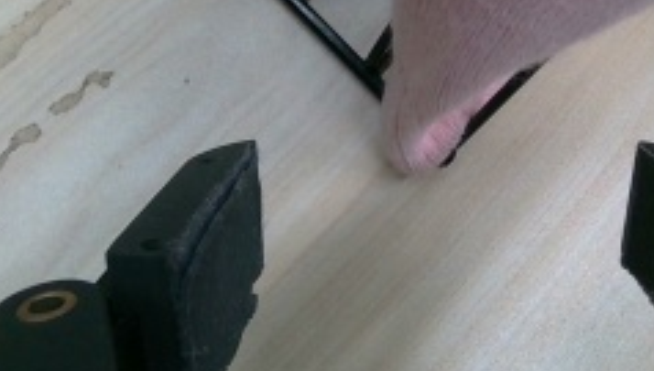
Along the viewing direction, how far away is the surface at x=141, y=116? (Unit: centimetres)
17.0 cm.

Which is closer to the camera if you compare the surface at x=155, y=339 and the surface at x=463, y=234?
The surface at x=155, y=339.

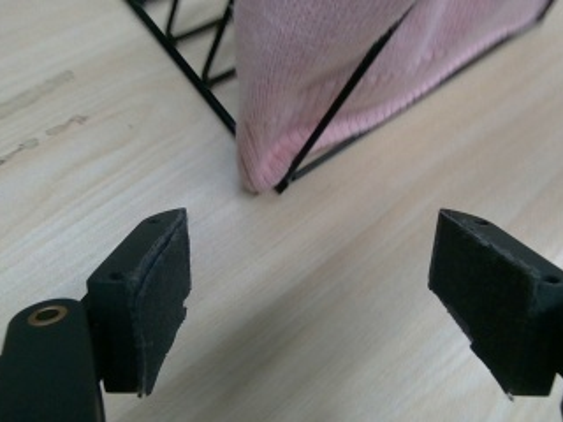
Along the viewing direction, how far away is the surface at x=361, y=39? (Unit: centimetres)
10.1 cm.

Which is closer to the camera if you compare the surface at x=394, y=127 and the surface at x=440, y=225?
The surface at x=440, y=225.

